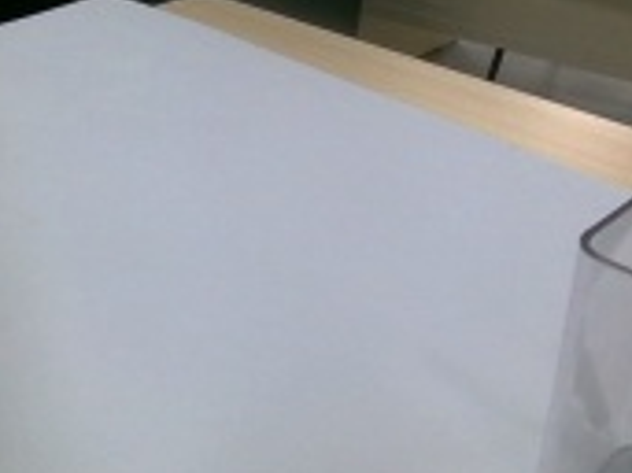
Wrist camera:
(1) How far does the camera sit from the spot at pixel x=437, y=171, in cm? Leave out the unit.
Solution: 39.6
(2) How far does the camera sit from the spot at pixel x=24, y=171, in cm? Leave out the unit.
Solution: 40.3
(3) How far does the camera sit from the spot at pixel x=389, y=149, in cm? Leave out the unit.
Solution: 41.6
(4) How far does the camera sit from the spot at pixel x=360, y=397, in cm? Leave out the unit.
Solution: 27.3
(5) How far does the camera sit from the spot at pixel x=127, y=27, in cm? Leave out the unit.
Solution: 57.6
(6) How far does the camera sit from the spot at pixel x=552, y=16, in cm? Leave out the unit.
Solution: 157.7
